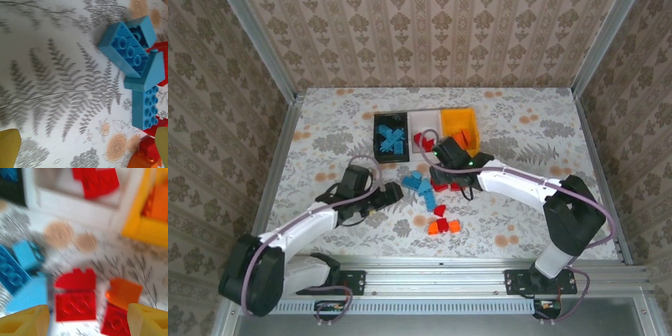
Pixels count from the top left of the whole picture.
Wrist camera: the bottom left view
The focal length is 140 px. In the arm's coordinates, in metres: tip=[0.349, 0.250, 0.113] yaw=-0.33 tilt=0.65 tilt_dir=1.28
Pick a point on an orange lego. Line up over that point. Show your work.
Orange lego: at (124, 291)
Where the gripper would land: (89, 300)
Gap right in the image ≈ 0.040 m
Gap up in the image ≈ 0.010 m
Image right, in the arm's axes = (cos(yaw), sin(yaw)) = (cos(-0.33), sin(-0.33)) = (0.946, -0.324)
Image up, in the arm's axes = (-sin(yaw), cos(yaw)) = (0.324, 0.946)
Move = gap right × image right + gap up × image up = 0.040 × (0.946, -0.324) + 0.010 × (0.324, 0.946) = (0.041, -0.004) m
New position = tip + move = (0.349, 0.250) + (0.041, -0.004) = (0.390, 0.246) m
Length of the move = √(0.041² + (-0.004)²) = 0.041 m
Lined up before moving (within 0.02 m)? 0.041 ≥ 0.02, so no
